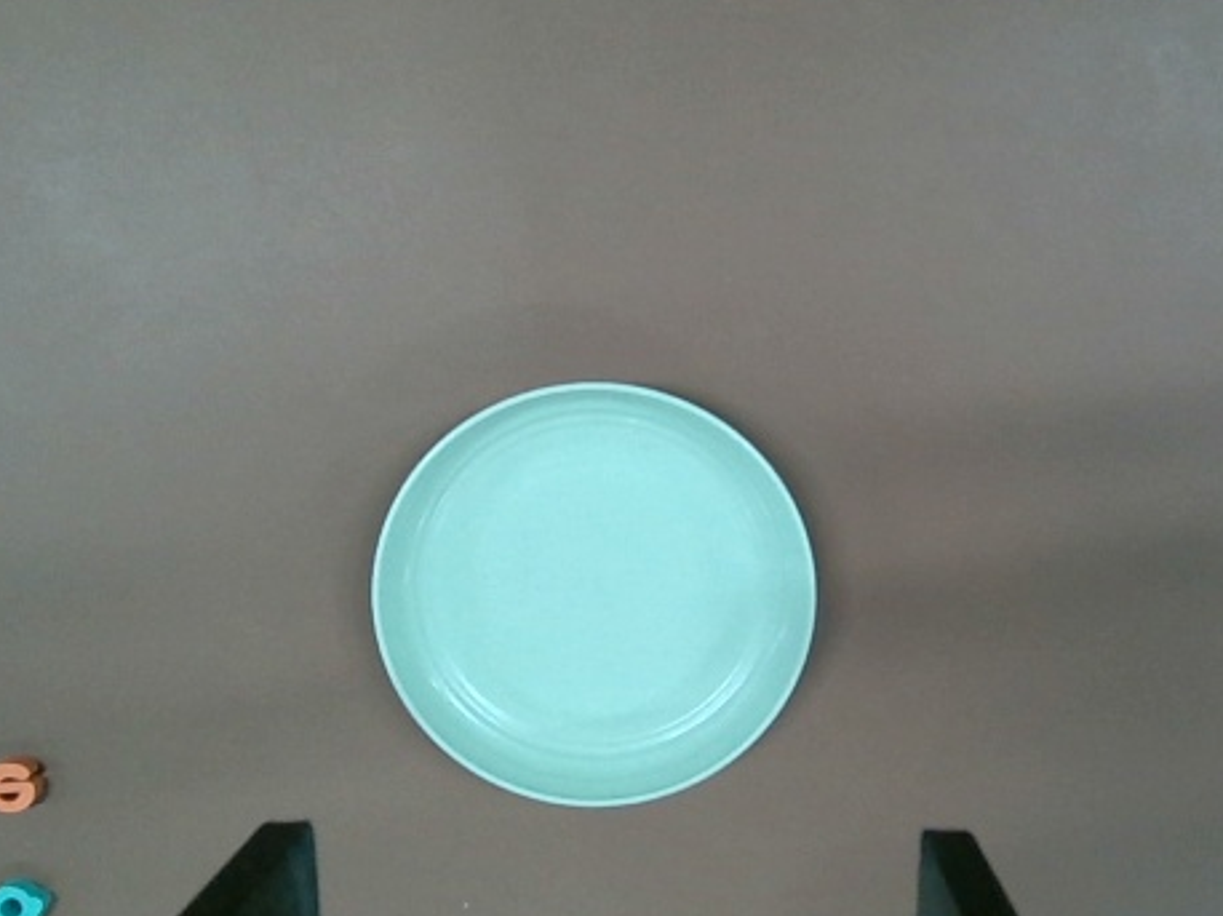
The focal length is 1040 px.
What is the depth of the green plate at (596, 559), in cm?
46.9
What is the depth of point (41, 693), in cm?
49.2
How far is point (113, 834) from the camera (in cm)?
50.6
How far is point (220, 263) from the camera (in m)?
0.46
